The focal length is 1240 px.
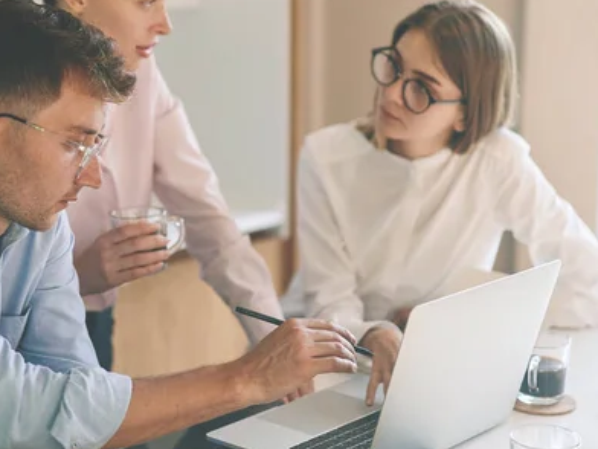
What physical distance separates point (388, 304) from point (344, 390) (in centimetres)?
52

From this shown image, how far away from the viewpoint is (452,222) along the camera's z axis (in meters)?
2.51

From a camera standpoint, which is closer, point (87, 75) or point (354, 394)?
point (87, 75)

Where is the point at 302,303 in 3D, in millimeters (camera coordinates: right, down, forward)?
(8, 158, 2500)

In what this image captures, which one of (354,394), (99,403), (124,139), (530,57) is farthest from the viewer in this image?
(530,57)

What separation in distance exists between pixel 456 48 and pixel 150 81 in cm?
59

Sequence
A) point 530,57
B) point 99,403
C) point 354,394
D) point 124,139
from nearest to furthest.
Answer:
point 99,403 < point 354,394 < point 124,139 < point 530,57

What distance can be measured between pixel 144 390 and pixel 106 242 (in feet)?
1.86

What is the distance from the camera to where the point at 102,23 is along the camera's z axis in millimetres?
2100

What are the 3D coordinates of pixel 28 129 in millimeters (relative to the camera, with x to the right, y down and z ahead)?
(-337, -119, 1539)

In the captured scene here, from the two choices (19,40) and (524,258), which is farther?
(524,258)

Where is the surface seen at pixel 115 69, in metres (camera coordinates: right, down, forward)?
(-0.24, -0.20, 1.60)

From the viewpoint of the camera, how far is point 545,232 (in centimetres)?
247

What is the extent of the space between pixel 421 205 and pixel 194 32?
101 centimetres

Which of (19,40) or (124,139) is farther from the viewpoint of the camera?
(124,139)

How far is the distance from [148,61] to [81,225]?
0.33 metres

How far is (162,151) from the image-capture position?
237 centimetres

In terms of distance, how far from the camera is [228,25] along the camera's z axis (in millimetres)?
3214

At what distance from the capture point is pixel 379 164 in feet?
8.34

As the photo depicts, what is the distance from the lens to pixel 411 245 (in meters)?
2.51

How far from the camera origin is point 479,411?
1773 millimetres

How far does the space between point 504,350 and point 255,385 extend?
392mm

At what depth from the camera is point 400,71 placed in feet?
7.96
